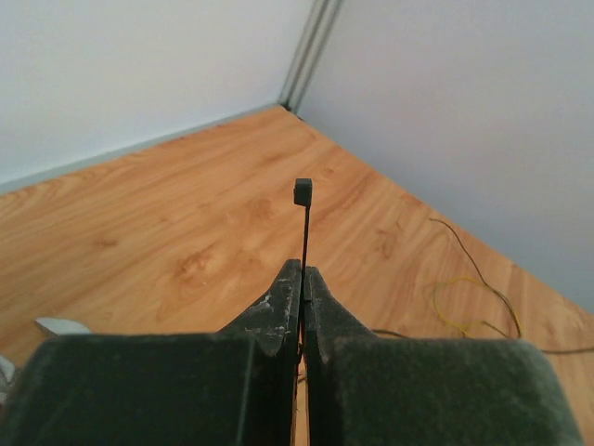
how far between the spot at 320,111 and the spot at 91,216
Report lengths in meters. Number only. 0.460
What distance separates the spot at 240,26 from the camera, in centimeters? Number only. 45.0
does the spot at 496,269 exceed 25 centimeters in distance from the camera Yes.
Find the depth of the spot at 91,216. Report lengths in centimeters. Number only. 31.0
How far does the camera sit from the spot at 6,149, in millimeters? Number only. 297
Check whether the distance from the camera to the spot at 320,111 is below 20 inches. No.
